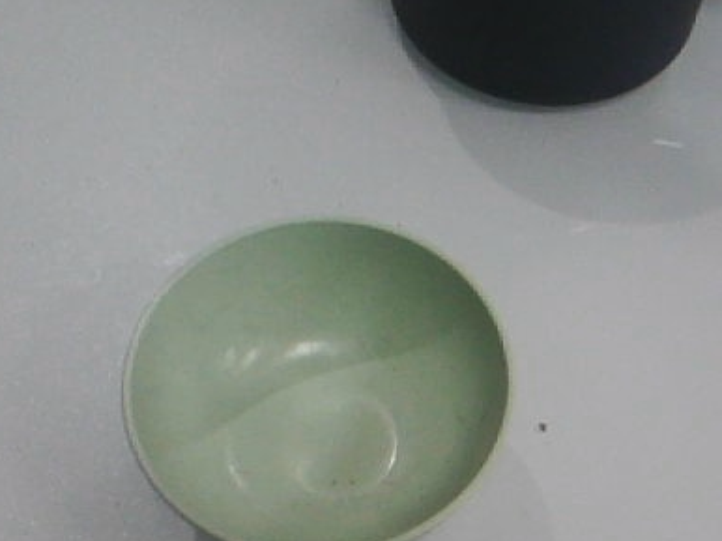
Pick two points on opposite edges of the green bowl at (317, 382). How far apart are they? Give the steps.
Physical size ~ 13.5 cm
Edges: (126, 391), (507, 391)
Size in pixels = 507 - 126 = 381 px
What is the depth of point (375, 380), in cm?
39.3
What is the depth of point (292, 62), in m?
0.474
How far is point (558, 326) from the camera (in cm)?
40.8
